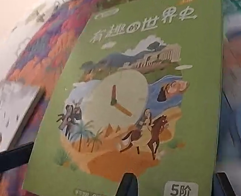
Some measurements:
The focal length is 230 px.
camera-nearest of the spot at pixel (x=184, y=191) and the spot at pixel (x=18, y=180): spot at pixel (x=184, y=191)
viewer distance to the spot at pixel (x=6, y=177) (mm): 235
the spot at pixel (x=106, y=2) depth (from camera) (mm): 338
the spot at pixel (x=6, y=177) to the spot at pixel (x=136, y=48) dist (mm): 206
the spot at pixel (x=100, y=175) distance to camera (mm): 149
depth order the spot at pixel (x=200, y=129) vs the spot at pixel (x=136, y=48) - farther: spot at pixel (x=136, y=48)
